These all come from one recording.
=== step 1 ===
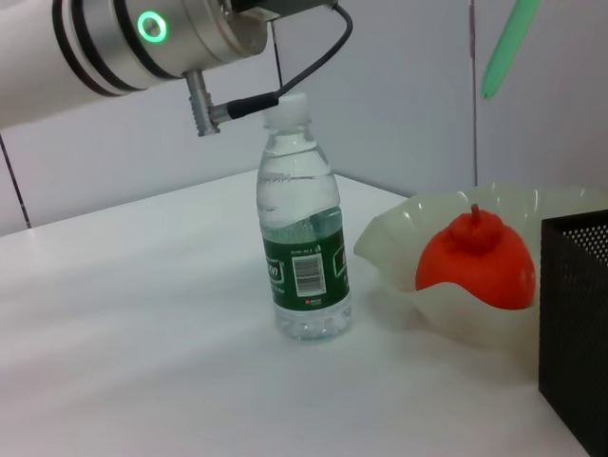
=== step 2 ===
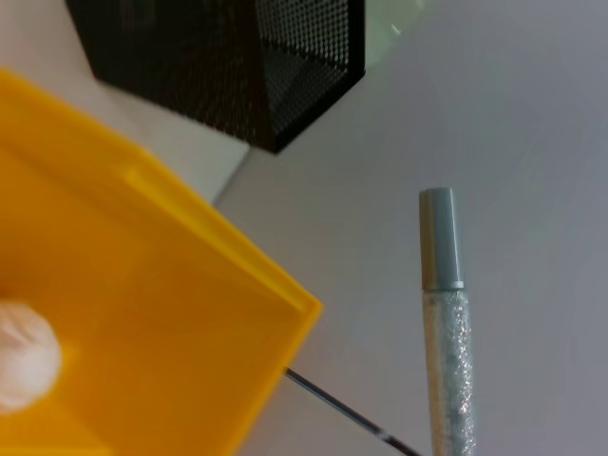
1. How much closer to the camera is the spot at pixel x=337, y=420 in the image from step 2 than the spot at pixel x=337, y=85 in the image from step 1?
0.450 metres
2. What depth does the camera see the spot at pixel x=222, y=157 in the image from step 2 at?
0.390 metres
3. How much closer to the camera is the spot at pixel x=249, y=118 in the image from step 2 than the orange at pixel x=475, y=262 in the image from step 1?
0.188 metres
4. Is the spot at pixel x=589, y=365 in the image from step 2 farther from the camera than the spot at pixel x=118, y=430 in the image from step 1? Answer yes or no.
no
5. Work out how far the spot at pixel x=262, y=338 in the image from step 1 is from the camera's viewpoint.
0.447 metres
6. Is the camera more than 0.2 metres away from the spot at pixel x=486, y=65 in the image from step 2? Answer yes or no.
yes
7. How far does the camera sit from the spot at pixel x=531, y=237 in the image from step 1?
0.504 metres
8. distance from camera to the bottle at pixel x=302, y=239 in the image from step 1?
0.397 metres
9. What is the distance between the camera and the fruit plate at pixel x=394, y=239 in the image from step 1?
0.487 metres
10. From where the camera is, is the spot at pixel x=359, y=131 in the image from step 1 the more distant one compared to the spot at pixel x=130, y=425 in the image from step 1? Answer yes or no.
yes
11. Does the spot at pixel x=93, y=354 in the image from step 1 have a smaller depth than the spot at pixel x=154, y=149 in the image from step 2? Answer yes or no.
no
